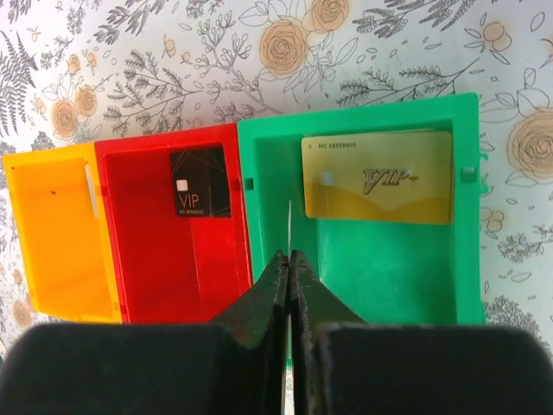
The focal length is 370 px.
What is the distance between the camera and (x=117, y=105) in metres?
0.359

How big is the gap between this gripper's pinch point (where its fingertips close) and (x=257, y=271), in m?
0.072

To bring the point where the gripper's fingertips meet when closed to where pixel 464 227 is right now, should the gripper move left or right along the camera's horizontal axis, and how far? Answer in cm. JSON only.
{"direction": "right", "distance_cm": 7.8}

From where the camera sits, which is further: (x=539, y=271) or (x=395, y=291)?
(x=395, y=291)

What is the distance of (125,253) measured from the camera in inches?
10.92

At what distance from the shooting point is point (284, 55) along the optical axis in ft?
0.892

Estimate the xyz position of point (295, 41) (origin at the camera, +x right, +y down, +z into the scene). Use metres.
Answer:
(0.013, -0.118, 0.266)

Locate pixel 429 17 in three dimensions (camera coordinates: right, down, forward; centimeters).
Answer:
(9.3, -11.6, 22.4)

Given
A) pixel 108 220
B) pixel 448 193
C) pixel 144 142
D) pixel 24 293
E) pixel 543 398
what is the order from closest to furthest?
pixel 543 398 < pixel 448 193 < pixel 144 142 < pixel 108 220 < pixel 24 293

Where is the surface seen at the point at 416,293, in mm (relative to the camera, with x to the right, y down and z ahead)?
(95, 58, 248)

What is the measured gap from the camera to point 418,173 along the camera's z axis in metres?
0.218

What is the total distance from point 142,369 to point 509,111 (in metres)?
0.243

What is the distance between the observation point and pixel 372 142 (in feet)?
0.741

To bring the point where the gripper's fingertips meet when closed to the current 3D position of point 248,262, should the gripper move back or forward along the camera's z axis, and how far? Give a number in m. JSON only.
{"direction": "forward", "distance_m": 0.071}

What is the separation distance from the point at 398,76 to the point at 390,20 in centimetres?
3.5

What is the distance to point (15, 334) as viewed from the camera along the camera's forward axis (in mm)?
525

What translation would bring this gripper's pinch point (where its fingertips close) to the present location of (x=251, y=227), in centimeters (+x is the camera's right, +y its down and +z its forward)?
(-1.9, -0.8, 6.4)

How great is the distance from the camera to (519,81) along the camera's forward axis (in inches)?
8.16

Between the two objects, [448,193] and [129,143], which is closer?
[448,193]

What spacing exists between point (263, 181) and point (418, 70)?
122 mm

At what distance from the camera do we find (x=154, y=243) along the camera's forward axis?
0.300 m

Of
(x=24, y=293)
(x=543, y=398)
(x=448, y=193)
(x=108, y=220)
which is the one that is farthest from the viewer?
(x=24, y=293)

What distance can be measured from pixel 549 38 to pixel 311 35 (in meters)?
0.142

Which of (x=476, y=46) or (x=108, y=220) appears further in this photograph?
(x=108, y=220)

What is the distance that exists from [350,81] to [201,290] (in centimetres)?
21.9

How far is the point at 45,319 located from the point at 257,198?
422 millimetres

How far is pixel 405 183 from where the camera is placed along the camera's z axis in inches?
8.76
